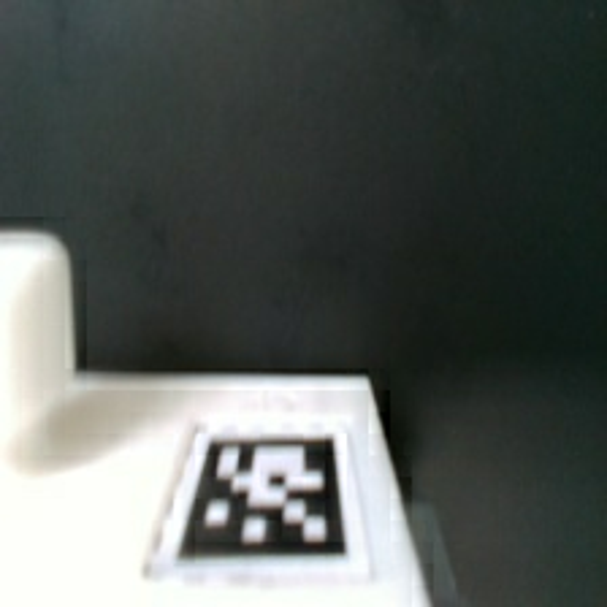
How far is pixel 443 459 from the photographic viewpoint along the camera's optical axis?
89 millimetres

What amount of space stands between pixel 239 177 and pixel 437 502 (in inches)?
2.19

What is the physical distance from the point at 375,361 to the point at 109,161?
0.186 feet

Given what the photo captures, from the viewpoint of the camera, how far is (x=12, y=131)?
8.3cm

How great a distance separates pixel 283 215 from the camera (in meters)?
0.083

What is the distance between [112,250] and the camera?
8.6cm

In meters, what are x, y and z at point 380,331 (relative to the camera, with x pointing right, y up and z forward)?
(0.015, -0.004, 0.086)

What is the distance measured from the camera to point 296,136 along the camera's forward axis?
81mm

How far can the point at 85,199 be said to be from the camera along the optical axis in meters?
0.084

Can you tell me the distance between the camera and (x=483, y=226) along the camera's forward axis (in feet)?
0.269

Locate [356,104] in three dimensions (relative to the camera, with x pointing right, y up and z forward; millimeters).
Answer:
(9, 20, 80)

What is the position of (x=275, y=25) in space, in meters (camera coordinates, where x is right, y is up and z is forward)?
(-0.006, 0.028, 0.078)

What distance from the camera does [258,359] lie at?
0.088m

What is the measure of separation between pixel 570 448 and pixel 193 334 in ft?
0.256

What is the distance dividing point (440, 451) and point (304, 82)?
50mm

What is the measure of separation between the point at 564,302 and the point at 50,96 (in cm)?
10.2

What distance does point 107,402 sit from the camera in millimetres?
74

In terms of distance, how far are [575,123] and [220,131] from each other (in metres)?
0.066
